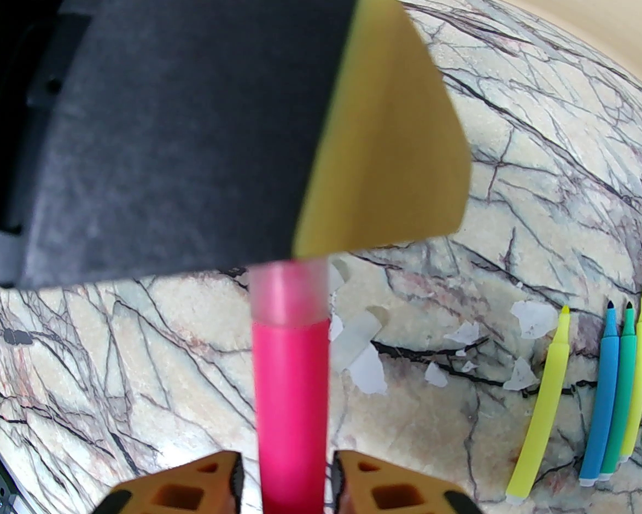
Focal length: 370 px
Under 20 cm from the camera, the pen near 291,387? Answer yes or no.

yes

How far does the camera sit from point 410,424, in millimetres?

I'd estimate 184 mm.

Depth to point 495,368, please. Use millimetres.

Looks like 189 mm.

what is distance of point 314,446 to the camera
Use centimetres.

I'd say 7.1 cm.

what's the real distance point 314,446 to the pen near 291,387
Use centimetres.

Close to 1.6 cm.

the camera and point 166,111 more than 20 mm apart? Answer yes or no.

yes

